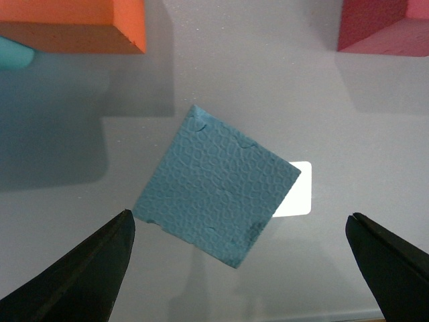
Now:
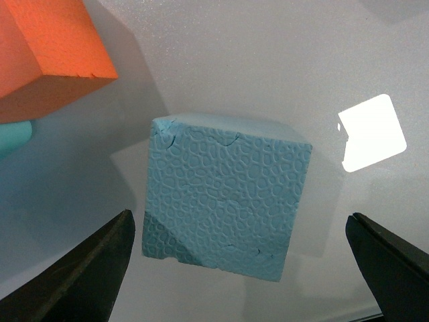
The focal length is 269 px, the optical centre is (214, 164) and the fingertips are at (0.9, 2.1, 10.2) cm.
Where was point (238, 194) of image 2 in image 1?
[235, 188]
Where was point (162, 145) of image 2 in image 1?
[193, 127]
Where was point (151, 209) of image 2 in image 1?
[158, 176]
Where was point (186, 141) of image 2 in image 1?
[214, 132]
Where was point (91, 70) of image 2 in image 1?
[135, 37]
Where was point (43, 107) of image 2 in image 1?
[64, 46]
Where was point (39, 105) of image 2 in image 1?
[66, 43]
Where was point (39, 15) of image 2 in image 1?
out of view
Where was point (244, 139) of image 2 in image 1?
[257, 148]
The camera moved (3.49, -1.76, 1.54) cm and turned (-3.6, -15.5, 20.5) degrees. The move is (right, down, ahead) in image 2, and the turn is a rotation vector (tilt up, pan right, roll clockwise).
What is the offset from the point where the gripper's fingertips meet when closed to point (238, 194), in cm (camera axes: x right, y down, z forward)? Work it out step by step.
In image 1: (235, 188)
Lens distortion: small
With the camera's turn undone = (235, 188) rotated by (3.6, 15.5, -20.5) degrees = (315, 149)
Disparity in x = 315 - 238 = 77 px
Pixels from centre = 315 - 214 = 101 px
Depth = (focal length * move right - pixels from centre * move ahead) / disparity = (269 * 3.49 - 101 * 1.54) / 77 = (938.81 - 155.54) / 77 = 783.27 / 77 = 10.2 cm
Right of the camera = (x - centre x) * depth / focal length = (238 - 214) * 10.2 / 269 = 0.9 cm
Down from the camera = (y - centre y) * depth / focal length = (194 - 164) * 10.2 / 269 = 1.1 cm
From the fingertips = (right, down, depth) - fingertips = (0.9, 1.1, 10.2) - (0.9, 2.1, 10.2) = (0.0, -1.0, 0.0) cm
Would the fingertips close on that exact spot? maybe
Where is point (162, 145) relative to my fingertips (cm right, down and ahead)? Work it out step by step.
In image 1: (193, 127)
Lens distortion: small
With the camera's turn undone = (193, 127) rotated by (3.6, 15.5, -20.5) degrees = (250, 106)
Disparity in x = 250 - 162 = 88 px
Pixels from centre = 250 - 214 = 36 px
Depth = (focal length * move right - pixels from centre * move ahead) / disparity = (269 * 3.49 - 36 * 1.54) / 88 = (938.81 - 55.44) / 88 = 883.37 / 88 = 10.0 cm
Right of the camera = (x - centre x) * depth / focal length = (162 - 214) * 10.0 / 269 = -1.9 cm
Down from the camera = (y - centre y) * depth / focal length = (145 - 164) * 10.0 / 269 = -0.7 cm
From the fingertips = (right, down, depth) - fingertips = (-1.9, -0.7, 10.0) - (0.9, 2.1, 10.2) = (-2.8, -2.8, -0.2) cm
Would the fingertips close on that exact spot? no
